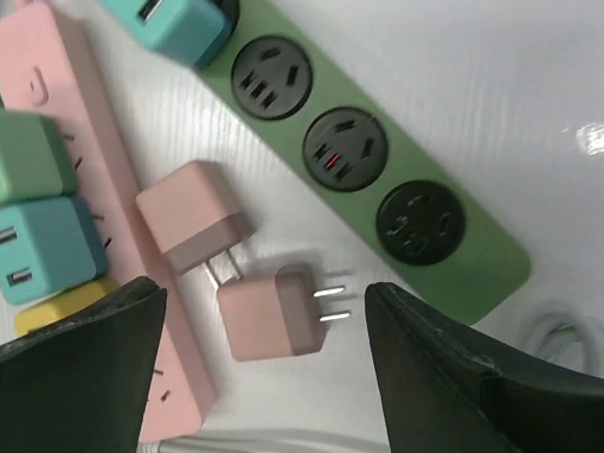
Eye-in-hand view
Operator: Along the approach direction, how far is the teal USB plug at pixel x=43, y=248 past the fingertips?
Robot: Around 35 mm forward.
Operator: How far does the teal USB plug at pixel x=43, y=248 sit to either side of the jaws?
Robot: 92 mm left, roughly.
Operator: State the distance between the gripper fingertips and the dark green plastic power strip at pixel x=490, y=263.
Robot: It measures 105 mm.
